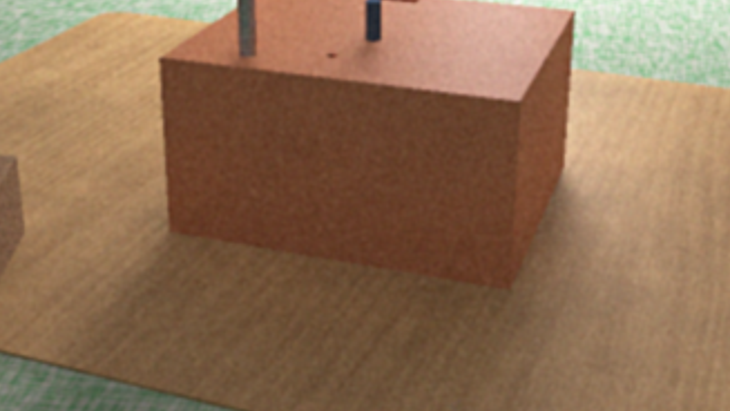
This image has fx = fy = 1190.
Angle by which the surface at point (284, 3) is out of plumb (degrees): 90 degrees
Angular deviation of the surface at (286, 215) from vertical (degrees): 0 degrees
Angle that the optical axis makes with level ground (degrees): 26 degrees
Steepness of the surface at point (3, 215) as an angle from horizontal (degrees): 90 degrees
